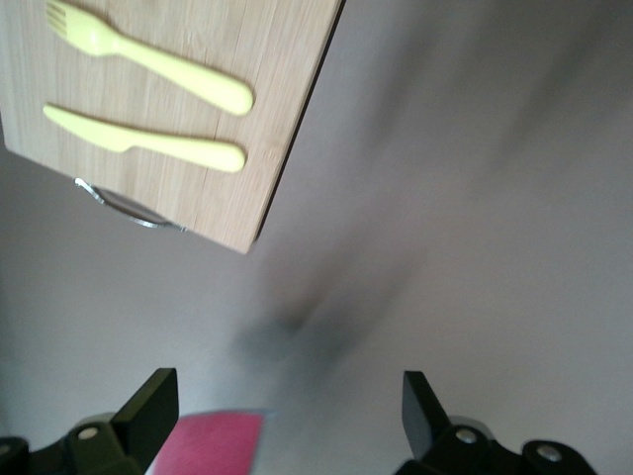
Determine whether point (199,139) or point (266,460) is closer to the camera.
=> point (199,139)
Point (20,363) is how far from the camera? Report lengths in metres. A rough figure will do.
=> around 0.57 meters
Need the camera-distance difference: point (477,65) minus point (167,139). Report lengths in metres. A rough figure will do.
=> around -0.05 meters
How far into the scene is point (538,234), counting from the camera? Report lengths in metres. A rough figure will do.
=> around 0.30 meters
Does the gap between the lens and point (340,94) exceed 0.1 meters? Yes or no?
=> yes
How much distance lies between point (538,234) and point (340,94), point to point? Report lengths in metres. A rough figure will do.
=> around 0.19 meters
